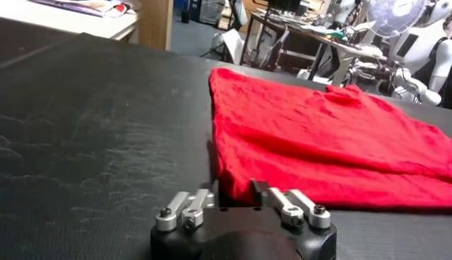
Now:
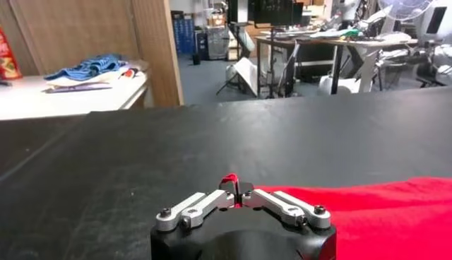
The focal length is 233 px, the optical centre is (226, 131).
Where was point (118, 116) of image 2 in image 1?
[109, 44]
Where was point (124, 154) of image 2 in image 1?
[118, 76]
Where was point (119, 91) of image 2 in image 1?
[109, 23]
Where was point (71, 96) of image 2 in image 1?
[57, 12]
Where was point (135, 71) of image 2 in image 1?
[128, 7]
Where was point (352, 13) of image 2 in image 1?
[344, 16]
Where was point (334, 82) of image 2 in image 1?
[310, 76]
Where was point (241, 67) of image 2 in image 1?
[228, 38]
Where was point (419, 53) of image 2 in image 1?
[384, 70]
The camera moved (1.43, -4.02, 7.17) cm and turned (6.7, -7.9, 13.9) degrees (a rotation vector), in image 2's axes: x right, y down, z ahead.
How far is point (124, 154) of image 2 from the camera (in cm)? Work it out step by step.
In image 1: (118, 76)
Lens distortion: small
Corrected for the turn = (118, 76) rotated by (-6.7, 7.9, -13.9) degrees = (150, 128)
Shift in x = 150 - 124 = 26 px
Pixels from centre = 150 - 226 = -76 px
Depth = (focal length * move right - pixels from centre * move ahead) / shift = (233 * 1.43 - (-76) * 7.17) / 26 = (333.19 - (-544.92)) / 26 = 878.11 / 26 = 33.8 cm
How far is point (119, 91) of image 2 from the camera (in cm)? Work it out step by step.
In image 1: (109, 23)
Lens distortion: small
Corrected for the turn = (109, 23) rotated by (-6.7, 7.9, -13.9) degrees = (133, 84)
Shift in x = 133 - 119 = 14 px
Pixels from centre = 133 - 226 = -93 px
Depth = (focal length * move right - pixels from centre * move ahead) / shift = (233 * 1.43 - (-93) * 7.17) / 14 = (333.19 - (-666.81)) / 14 = 1000 / 14 = 71.4 cm
